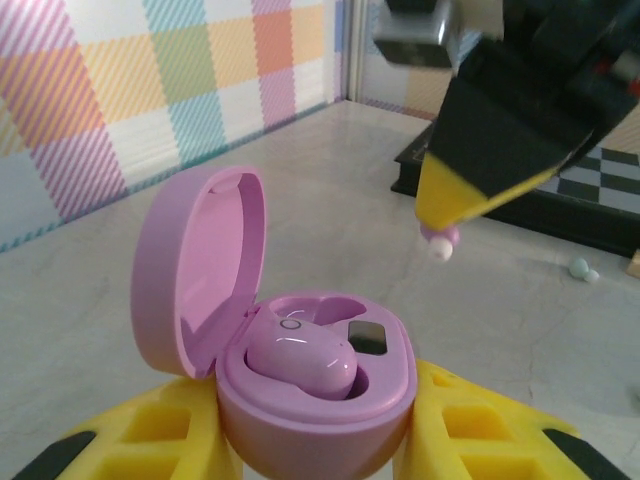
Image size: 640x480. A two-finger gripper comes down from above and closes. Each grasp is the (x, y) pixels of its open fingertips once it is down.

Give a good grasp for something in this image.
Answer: [[564, 282], [592, 263]]

